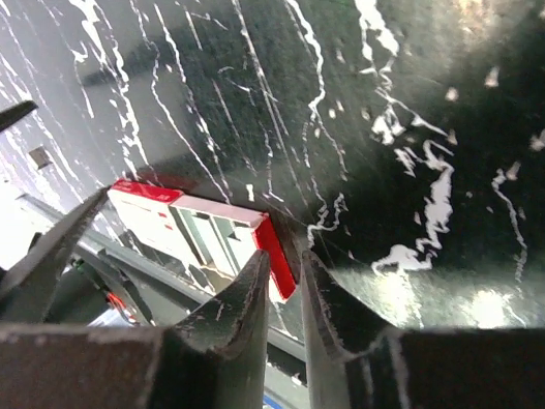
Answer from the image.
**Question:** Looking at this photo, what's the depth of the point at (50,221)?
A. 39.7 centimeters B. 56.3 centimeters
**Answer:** B.

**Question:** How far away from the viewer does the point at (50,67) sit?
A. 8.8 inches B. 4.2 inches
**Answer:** A.

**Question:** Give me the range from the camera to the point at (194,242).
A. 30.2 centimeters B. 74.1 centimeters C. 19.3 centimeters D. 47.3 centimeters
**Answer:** C.

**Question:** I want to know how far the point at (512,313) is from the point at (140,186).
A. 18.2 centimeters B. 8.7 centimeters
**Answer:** A.

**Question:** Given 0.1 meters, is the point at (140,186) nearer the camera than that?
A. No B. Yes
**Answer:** A.

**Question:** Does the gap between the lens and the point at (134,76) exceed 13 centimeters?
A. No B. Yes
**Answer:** B.

